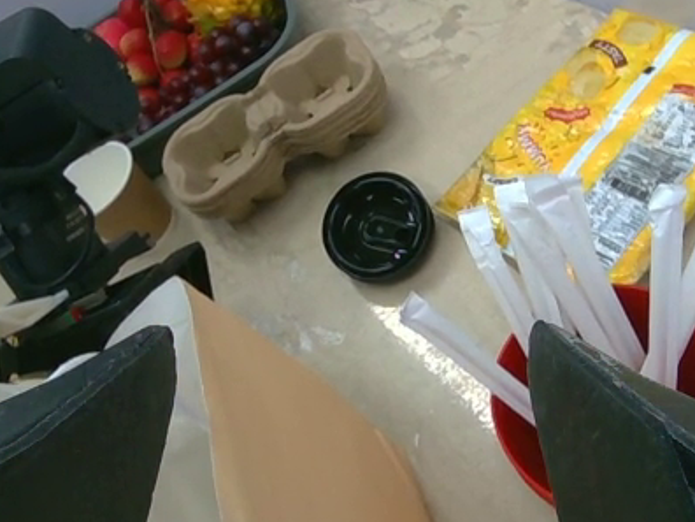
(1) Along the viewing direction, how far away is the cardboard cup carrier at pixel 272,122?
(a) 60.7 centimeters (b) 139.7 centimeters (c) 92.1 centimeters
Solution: a
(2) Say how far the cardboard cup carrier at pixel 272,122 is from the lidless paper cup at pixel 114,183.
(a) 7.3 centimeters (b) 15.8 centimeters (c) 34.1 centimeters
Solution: b
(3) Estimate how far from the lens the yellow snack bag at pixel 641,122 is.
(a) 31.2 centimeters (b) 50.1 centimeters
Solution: b
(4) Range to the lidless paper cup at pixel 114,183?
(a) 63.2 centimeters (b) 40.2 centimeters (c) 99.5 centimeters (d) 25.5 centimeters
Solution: a
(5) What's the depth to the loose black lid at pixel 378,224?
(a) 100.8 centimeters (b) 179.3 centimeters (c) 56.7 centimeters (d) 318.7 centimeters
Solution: c
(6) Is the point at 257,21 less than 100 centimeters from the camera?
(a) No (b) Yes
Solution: b
